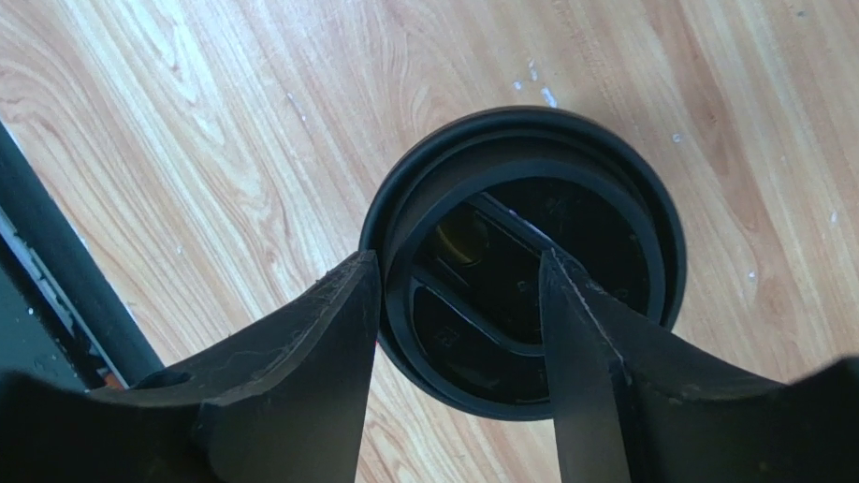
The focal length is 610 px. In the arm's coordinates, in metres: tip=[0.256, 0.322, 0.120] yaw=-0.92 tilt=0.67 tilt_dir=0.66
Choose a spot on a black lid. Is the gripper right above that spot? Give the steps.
Black lid: pixel (613, 233)
Where the gripper would land: (457, 258)
Offset right in the image ≈ 0.040 m
Offset up in the image ≈ 0.008 m
Image right, in the arm's axes = (cos(yaw), sin(yaw)) = (cos(-0.92), sin(-0.92)) = (0.606, -0.796)
Image up, in the arm's axes = (-sin(yaw), cos(yaw)) = (0.796, 0.606)
Move = offset right × image right + offset up × image up = 0.040 × (0.606, -0.796) + 0.008 × (0.796, 0.606) = (0.031, -0.027) m
New position = tip + move = (0.256, 0.322) + (0.031, -0.027) = (0.287, 0.295) m
Length of the move = √(0.031² + (-0.027)²) = 0.041 m
Lined up (within 0.02 m)? 0.041 ≥ 0.02, so no
